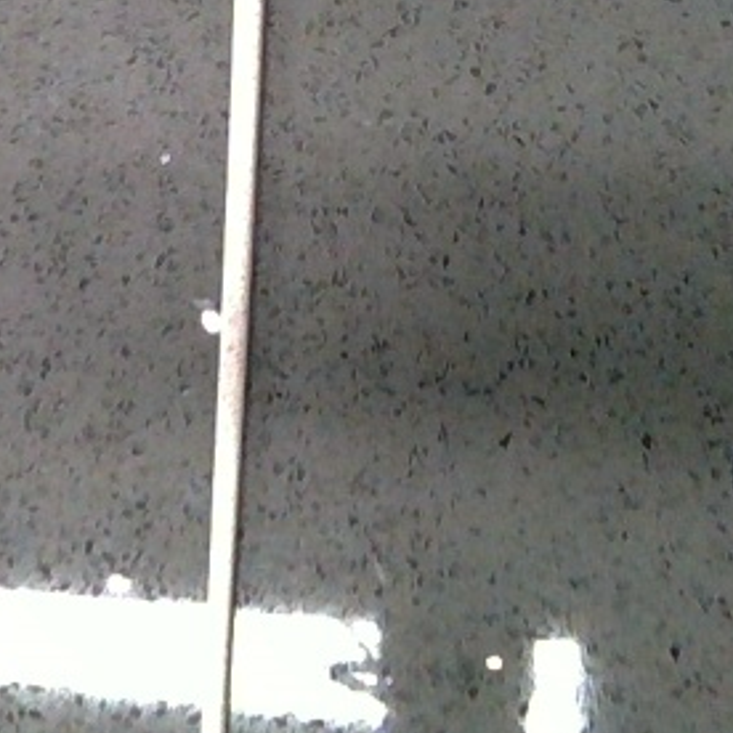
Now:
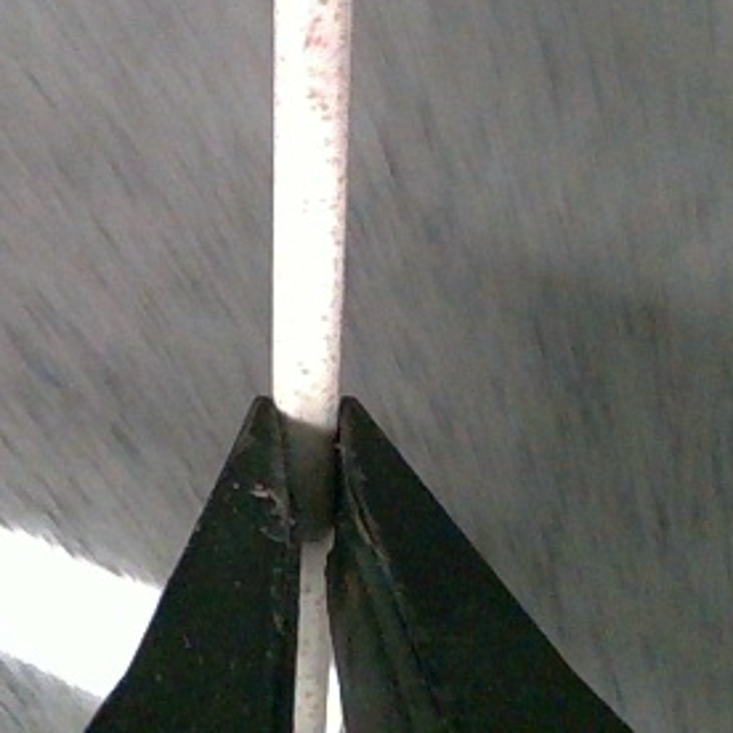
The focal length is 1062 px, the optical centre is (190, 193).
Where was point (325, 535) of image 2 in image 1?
on the gripper
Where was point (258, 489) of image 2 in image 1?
on the gripper
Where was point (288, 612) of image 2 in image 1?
on the gripper
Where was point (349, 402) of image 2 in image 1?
on the gripper
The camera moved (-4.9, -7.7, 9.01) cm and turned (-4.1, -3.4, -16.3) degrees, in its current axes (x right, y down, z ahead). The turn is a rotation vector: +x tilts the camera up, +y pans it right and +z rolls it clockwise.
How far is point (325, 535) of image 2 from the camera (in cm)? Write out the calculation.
Same point in image 1: it moves with the camera, so can't triangulate
Estimated depth ≈ 8.8 cm
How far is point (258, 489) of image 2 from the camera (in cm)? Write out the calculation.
Same point in image 1: it moves with the camera, so can't triangulate
Estimated depth ≈ 8.4 cm
